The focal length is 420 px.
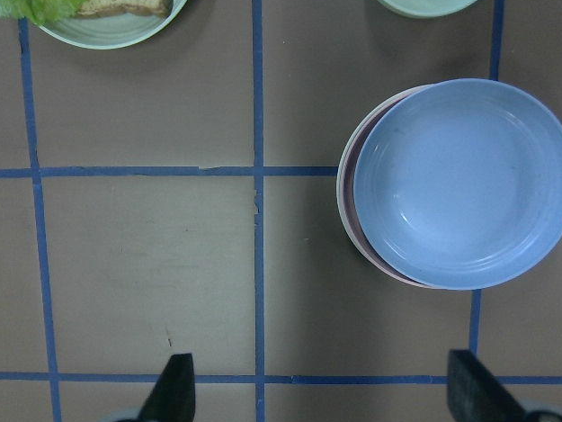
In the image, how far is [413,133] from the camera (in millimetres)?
422

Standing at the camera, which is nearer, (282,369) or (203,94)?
(203,94)

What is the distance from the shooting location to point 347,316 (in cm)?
47.1

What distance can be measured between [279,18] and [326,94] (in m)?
0.09

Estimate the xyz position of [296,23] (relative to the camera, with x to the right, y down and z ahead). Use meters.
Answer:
(0.016, -0.192, 0.424)

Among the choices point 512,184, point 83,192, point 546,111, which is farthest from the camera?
point 83,192

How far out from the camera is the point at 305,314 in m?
0.47

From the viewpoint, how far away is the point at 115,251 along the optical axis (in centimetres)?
46.7

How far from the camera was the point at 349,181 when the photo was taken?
1.385 feet

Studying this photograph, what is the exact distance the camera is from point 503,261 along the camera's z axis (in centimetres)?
42.1

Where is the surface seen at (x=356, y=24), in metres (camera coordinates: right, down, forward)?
(0.077, -0.190, 0.423)

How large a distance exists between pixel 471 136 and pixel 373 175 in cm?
10.9

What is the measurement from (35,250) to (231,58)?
30.5cm

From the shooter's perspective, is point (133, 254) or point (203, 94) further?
point (133, 254)

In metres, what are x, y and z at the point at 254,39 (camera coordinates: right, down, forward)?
(-0.028, -0.177, 0.428)

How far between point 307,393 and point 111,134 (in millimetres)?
366

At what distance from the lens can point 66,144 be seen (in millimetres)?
450

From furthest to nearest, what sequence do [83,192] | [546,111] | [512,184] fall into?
[83,192], [512,184], [546,111]

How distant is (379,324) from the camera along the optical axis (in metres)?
0.47

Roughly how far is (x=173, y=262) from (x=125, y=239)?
2.31 inches

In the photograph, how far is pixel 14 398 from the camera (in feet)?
1.65

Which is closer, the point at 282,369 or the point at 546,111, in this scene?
the point at 546,111

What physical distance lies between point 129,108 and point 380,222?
0.29 meters
